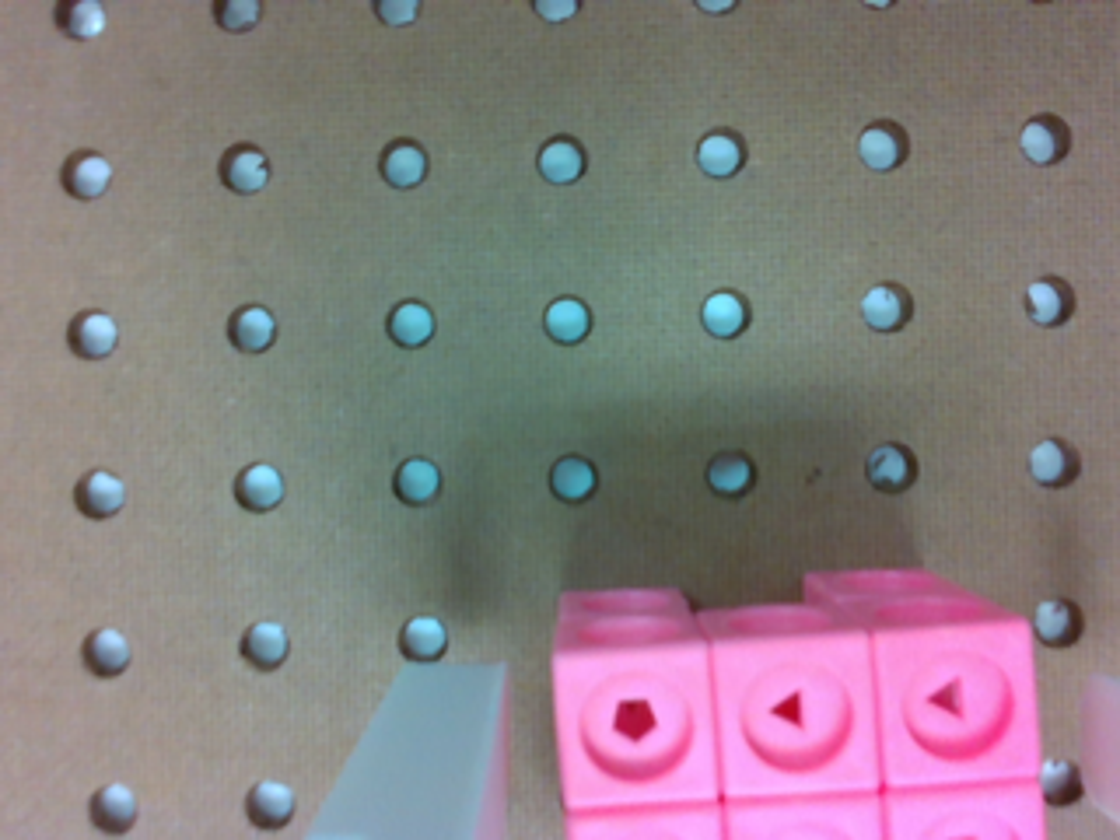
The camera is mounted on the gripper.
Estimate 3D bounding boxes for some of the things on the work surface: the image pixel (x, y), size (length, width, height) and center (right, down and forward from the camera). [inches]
- pink plastic cube: [631, 694]; [0.8, 0.7, 1.6]; [0.4, 1.4, 5.9] in
- pink plastic cube: [792, 684]; [0.8, 0.8, 1.6]; [1.1, 1.4, 5.9] in

